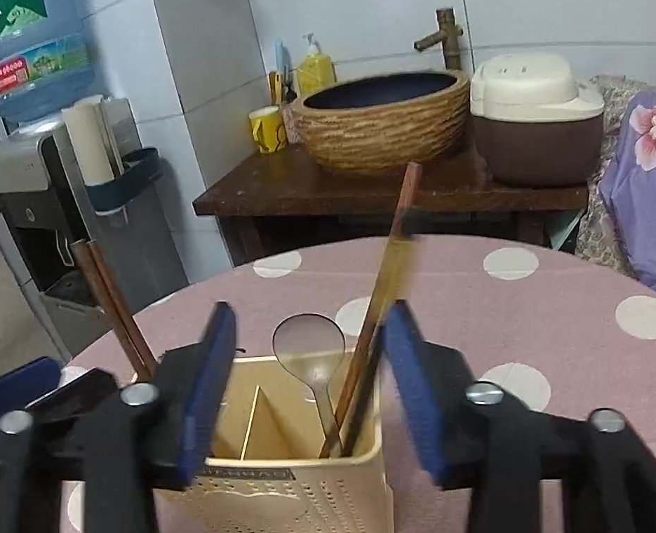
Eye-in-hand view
Question: Depth reading at the metal spoon? A rough figure will do.
Answer: 0.21m

Question: Please report the distance between the lens and the surface at [355, 224]. A rough figure will do.
Answer: 0.97m

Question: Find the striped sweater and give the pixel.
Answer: I can't find the striped sweater in this picture.

